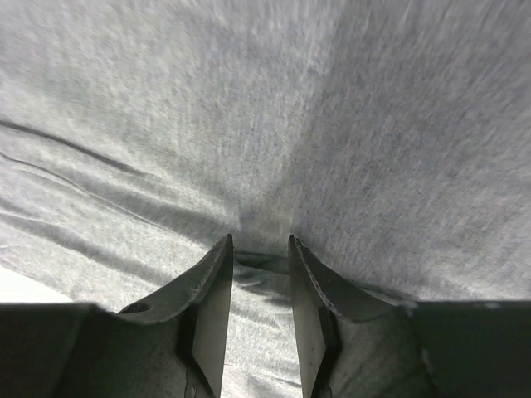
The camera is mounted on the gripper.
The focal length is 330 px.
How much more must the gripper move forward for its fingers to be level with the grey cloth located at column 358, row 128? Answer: 12 millimetres
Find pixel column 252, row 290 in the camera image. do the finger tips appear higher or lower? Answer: higher
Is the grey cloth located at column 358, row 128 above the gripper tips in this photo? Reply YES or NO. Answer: YES
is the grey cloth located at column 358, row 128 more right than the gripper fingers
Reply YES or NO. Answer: YES
